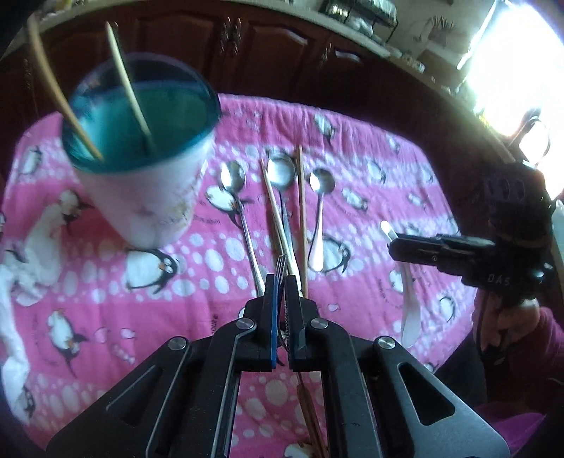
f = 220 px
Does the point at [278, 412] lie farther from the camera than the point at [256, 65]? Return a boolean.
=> False
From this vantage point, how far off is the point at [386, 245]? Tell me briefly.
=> Around 282 mm.
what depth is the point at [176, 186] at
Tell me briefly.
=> Looks like 125 mm.
